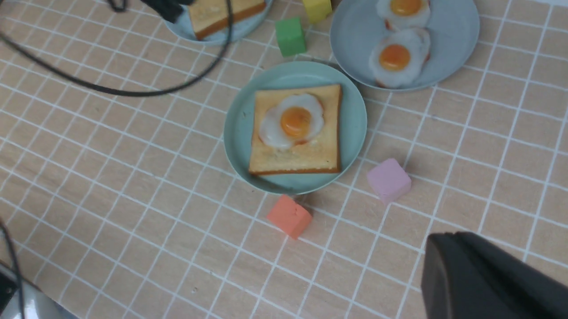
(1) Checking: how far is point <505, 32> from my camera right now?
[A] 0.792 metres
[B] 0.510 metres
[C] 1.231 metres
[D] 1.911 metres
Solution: B
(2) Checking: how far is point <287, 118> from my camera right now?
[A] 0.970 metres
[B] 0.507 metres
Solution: B
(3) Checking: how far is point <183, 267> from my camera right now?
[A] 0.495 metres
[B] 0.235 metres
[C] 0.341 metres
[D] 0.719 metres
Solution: A
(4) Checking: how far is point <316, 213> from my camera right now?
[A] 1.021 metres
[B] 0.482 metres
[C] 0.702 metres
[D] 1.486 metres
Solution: B
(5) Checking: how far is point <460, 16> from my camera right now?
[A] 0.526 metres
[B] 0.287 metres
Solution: A
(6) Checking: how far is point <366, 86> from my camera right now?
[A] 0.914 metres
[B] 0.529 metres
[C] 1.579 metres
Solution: B
